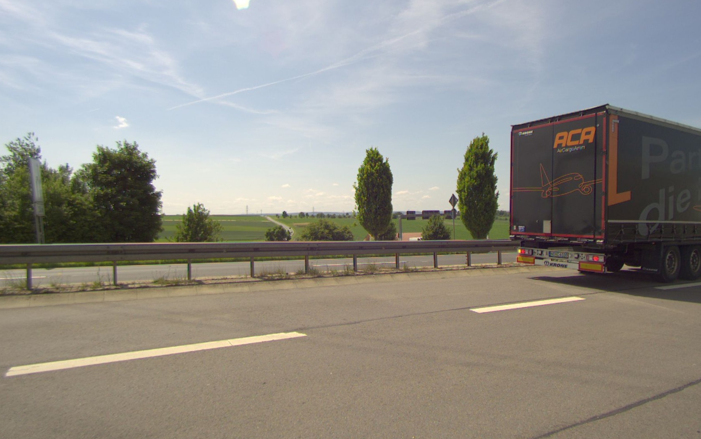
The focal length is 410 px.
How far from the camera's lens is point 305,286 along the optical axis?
8560 millimetres

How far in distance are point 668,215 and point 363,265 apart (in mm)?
7655

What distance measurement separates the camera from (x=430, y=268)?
10868mm

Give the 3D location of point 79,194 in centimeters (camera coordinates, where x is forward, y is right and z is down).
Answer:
(3191, -2087, -186)

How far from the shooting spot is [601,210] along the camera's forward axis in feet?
30.2

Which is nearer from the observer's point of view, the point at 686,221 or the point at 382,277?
the point at 382,277

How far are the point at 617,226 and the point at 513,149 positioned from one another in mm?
3177

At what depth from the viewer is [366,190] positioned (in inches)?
1227

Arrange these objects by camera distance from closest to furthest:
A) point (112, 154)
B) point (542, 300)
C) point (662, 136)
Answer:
point (542, 300), point (662, 136), point (112, 154)

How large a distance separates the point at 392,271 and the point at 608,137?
5636 mm

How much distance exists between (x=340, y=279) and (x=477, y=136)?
2963cm

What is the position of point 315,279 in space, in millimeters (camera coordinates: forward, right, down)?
(9045, -777, 1269)

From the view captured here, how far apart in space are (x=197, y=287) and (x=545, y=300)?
6479 mm

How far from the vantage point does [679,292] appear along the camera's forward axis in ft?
28.7

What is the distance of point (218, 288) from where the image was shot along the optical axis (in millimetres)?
7982

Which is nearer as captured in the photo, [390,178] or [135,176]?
[390,178]

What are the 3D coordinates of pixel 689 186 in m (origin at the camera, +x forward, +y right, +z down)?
(11.02, 9.03, -0.84)

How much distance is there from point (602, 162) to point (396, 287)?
5270 millimetres

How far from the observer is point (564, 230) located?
32.4 ft

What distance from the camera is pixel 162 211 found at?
3921 centimetres

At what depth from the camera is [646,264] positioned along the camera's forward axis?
10.6 metres

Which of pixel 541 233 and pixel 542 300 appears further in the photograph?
pixel 541 233

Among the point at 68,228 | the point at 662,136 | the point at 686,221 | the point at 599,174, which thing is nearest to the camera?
the point at 599,174
